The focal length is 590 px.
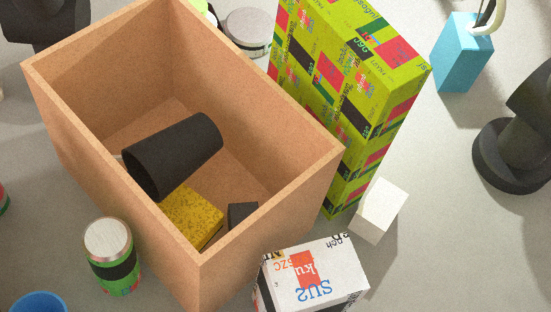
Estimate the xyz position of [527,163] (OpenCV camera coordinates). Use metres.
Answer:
(0.362, 0.011, 0.841)

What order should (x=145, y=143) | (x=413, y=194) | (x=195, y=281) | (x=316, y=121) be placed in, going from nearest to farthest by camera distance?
(x=195, y=281), (x=316, y=121), (x=145, y=143), (x=413, y=194)

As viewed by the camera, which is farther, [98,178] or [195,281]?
[98,178]

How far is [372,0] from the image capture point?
1.045 metres

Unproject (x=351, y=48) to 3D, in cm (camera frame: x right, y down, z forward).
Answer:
(7.5, -10.6, 57.6)

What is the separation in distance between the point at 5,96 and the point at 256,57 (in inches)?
15.12

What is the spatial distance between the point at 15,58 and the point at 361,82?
57.8cm

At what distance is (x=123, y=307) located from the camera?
728mm

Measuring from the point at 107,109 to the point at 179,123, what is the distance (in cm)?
13.6

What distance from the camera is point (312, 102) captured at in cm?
69.4

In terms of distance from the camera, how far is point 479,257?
2.681ft

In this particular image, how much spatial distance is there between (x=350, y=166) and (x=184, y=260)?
0.232m

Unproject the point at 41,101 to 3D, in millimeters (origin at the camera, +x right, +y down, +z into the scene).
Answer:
(-261, -61, 654)

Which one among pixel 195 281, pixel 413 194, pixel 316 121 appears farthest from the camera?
pixel 413 194

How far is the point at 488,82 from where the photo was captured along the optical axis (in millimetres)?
980

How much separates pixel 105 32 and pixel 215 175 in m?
0.254

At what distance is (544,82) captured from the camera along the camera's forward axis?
29.28 inches

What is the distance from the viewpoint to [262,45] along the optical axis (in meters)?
0.924

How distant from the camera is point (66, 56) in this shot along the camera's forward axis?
659mm

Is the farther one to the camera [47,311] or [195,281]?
[47,311]

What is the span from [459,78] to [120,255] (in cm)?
59.3

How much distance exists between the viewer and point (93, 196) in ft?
2.509

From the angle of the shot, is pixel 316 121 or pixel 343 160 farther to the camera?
pixel 343 160
